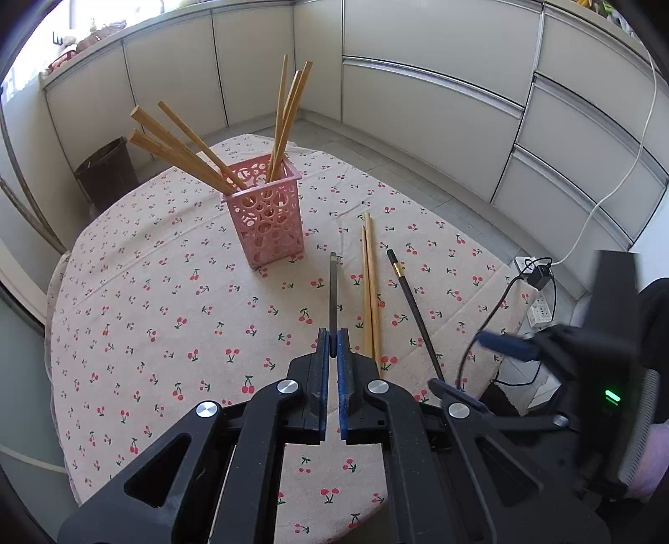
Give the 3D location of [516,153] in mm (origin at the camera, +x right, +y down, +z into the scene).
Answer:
(485, -320, 506)

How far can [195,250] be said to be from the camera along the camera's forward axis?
1.006 feet

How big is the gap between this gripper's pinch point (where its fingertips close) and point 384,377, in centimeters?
10.9

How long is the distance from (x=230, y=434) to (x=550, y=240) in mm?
810

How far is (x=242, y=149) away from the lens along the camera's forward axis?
476 millimetres

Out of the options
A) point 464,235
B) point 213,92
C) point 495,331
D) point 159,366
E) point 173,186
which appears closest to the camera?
point 159,366

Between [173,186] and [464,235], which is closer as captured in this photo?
[464,235]

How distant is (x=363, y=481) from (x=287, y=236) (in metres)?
0.25

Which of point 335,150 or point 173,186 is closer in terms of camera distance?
point 173,186

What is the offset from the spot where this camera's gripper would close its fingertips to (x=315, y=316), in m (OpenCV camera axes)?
(-0.019, 0.007, 0.121)

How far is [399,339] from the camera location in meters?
0.24

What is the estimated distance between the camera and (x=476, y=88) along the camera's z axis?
0.48 meters

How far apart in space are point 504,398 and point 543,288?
1.274 feet

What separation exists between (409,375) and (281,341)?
0.405ft

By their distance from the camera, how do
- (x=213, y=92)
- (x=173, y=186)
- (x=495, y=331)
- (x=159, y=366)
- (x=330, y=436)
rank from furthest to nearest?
(x=213, y=92) > (x=173, y=186) > (x=495, y=331) > (x=159, y=366) > (x=330, y=436)

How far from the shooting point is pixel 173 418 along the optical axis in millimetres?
178

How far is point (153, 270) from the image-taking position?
0.29 metres

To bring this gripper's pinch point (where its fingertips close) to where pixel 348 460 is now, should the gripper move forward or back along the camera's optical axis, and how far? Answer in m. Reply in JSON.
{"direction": "forward", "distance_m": 0.038}

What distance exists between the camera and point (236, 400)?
19.7cm

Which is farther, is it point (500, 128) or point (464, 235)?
point (500, 128)

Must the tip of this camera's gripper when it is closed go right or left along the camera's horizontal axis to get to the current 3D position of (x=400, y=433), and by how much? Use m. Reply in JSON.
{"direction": "right", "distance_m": 0.018}

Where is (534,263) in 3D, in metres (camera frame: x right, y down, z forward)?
(0.577, -0.028, 0.579)

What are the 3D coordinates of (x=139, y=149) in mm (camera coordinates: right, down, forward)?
(-888, -562, 818)

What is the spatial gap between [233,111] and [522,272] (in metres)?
1.36

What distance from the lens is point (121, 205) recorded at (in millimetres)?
384

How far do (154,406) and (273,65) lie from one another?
1390 mm

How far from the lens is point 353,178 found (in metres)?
0.40
